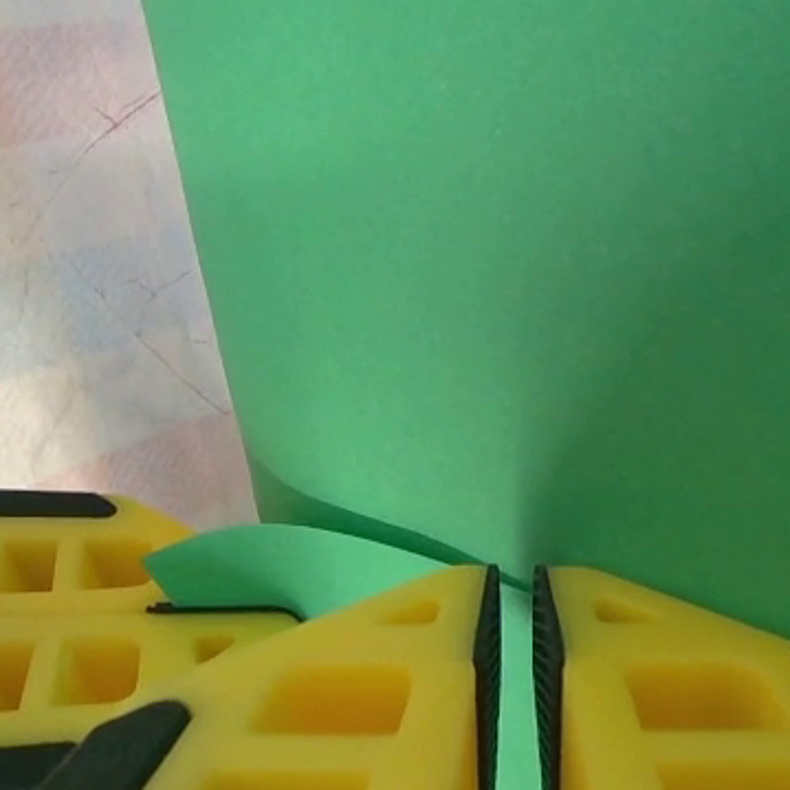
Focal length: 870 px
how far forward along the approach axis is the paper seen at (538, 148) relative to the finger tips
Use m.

0.007m

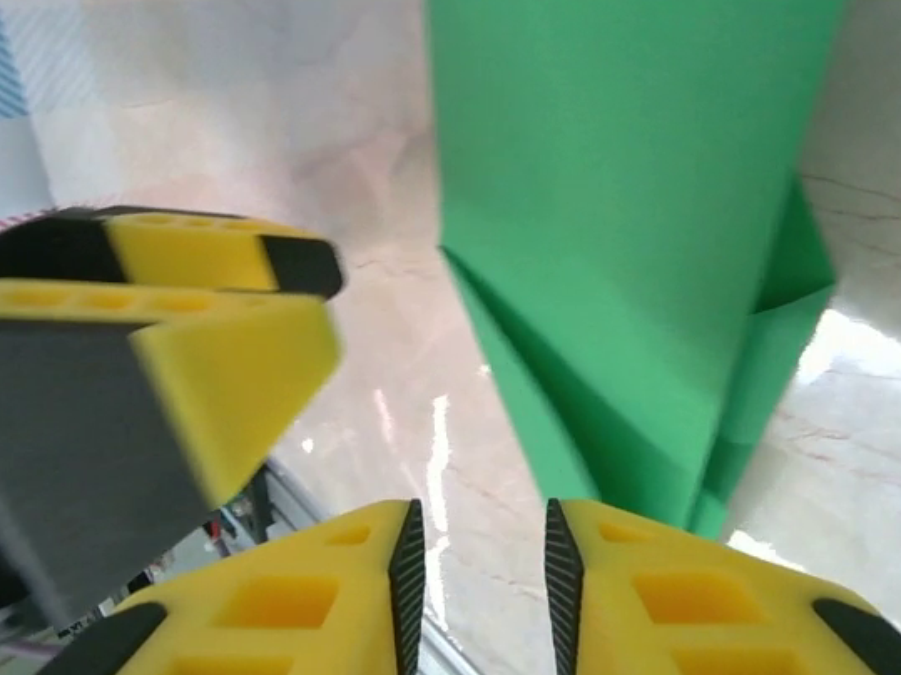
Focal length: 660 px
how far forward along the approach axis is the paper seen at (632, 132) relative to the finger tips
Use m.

0.056m

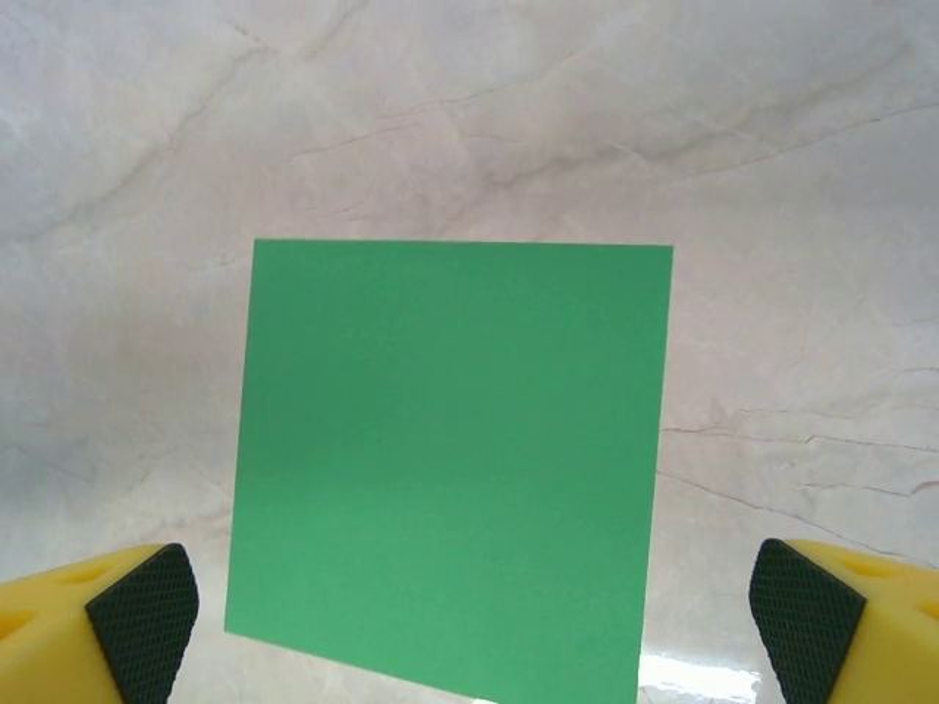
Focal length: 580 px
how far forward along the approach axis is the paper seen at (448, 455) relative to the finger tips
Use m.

0.132m

